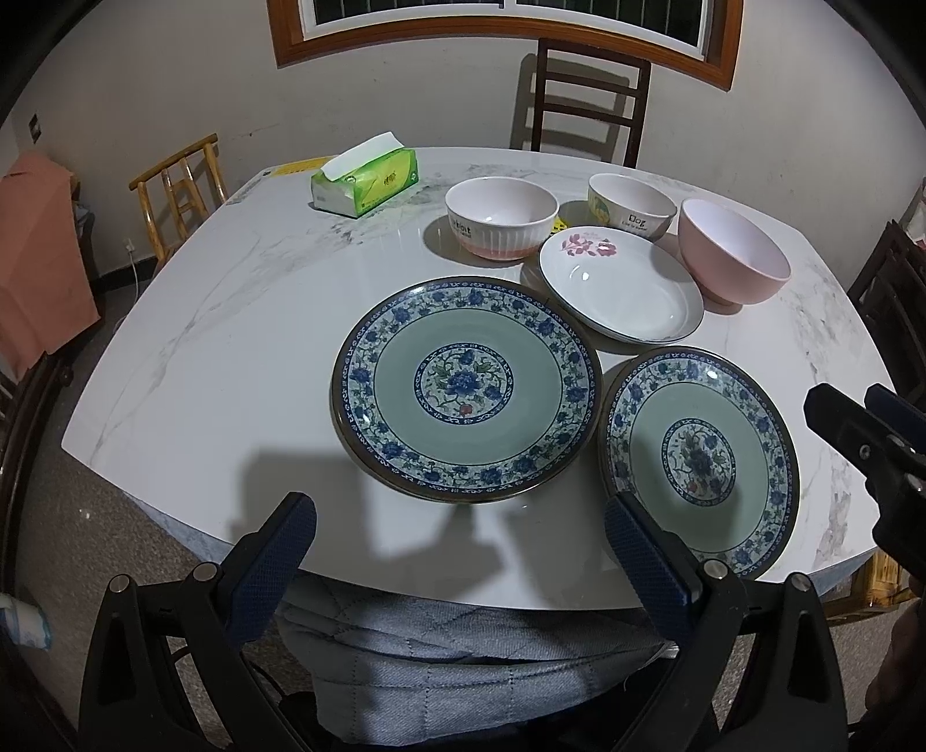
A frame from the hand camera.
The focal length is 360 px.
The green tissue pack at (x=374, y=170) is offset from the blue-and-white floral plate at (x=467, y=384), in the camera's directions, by 12 cm to the left, 29 cm up and 13 cm forward.
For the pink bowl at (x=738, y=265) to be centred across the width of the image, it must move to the left.
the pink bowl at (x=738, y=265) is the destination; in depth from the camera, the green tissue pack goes closer
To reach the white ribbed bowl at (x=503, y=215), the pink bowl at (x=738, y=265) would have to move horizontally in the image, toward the left.
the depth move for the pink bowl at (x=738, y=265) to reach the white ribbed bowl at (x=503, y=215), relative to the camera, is farther
